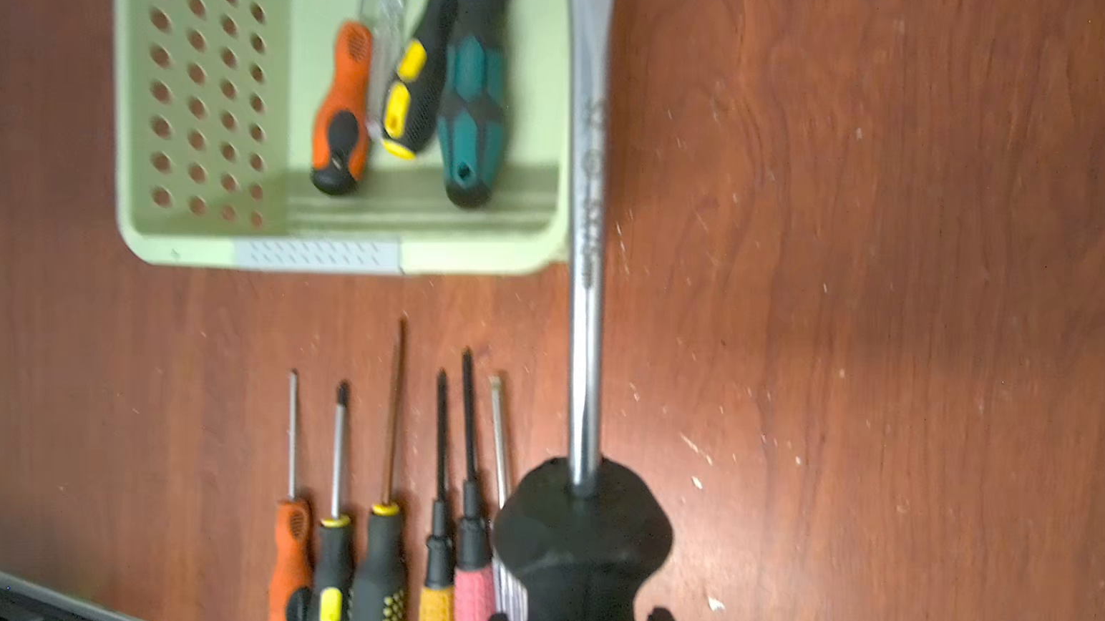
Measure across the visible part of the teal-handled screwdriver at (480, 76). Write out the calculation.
Physical size: about 2.8 cm
Opposite edges: (447, 75), (506, 77)
Apparent size = sqrt((506 - 447)^2 + (77 - 75)^2) = 59 px
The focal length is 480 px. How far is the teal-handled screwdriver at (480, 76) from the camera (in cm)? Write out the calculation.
Depth = focal length * physical size / apparent size = 480 * 2.8 / 59 = 22.8 cm
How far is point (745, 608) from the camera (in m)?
0.23
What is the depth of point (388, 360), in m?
0.27
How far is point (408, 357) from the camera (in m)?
0.27
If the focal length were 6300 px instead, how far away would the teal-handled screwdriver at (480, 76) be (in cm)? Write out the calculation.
Depth = focal length * physical size / apparent size = 6300 * 2.8 / 59 = 299.0 cm
